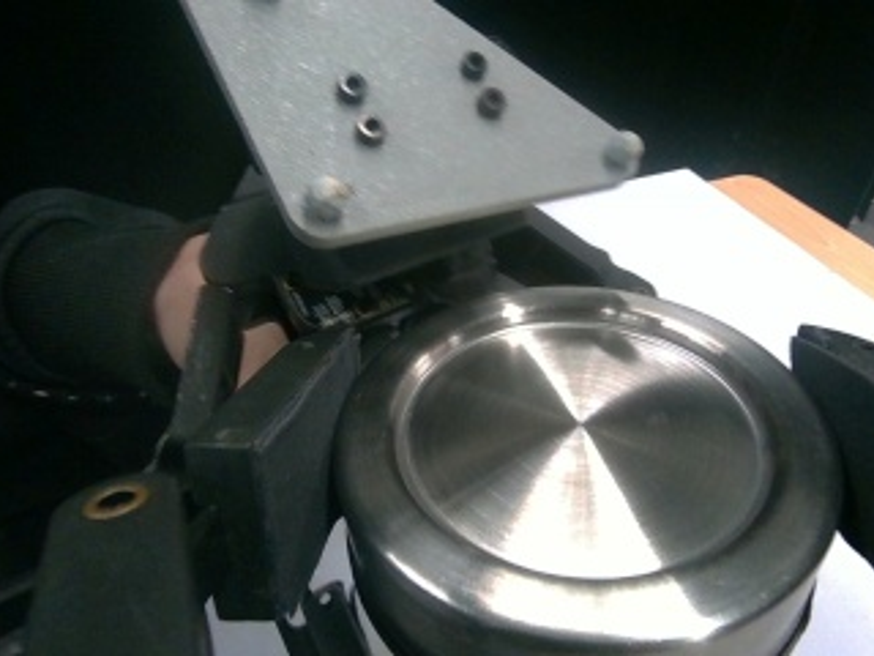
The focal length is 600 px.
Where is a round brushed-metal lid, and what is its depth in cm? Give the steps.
Location: (588, 476)
Edge pixels: (337, 470), (837, 470)
Size in pixels = 837 − 337 = 500 px
Real size ≈ 6.4 cm
Distance = focal length × real size ÷ size in pixels = 600 × 6.4 ÷ 500 = 7.7 cm
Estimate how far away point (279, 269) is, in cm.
12.4
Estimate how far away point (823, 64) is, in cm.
137.1
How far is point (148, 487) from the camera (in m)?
0.061
